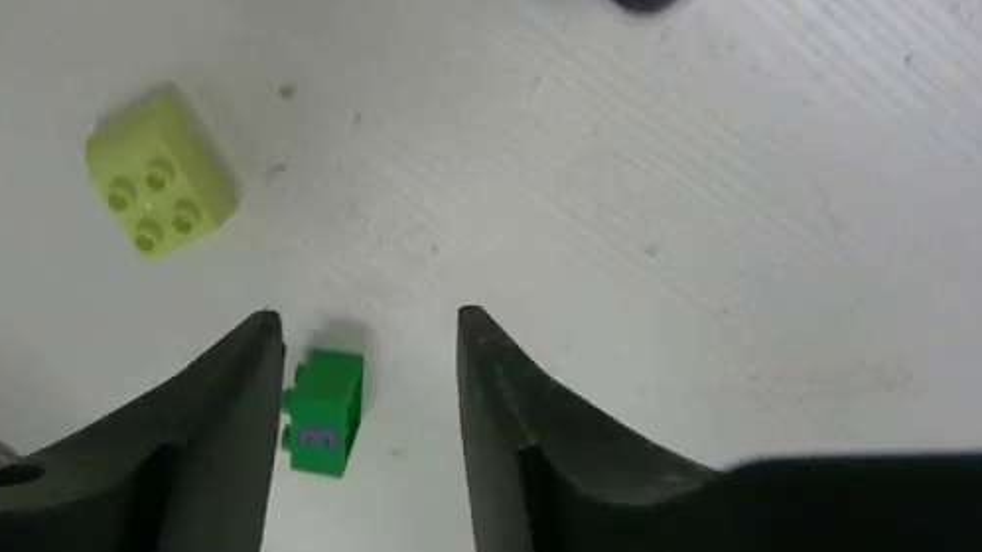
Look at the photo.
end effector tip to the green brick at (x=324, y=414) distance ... 12 cm.
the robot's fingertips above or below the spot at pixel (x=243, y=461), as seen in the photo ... Above.
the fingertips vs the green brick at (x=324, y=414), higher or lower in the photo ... Higher.
